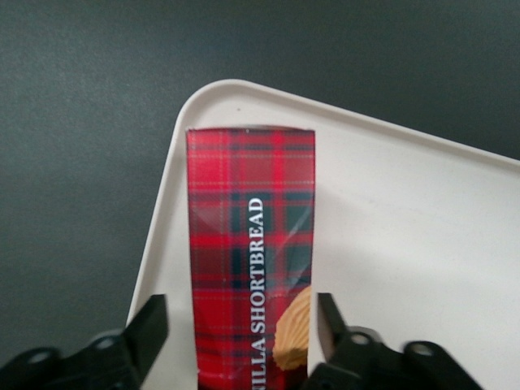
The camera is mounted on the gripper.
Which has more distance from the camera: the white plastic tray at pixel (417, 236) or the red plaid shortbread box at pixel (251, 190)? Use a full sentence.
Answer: For the red plaid shortbread box at pixel (251, 190) versus the white plastic tray at pixel (417, 236), the deeper object is the white plastic tray.
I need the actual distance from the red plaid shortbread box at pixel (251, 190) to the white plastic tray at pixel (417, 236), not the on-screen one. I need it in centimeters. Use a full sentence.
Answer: The Euclidean distance from the red plaid shortbread box at pixel (251, 190) to the white plastic tray at pixel (417, 236) measures 14.8 centimeters.
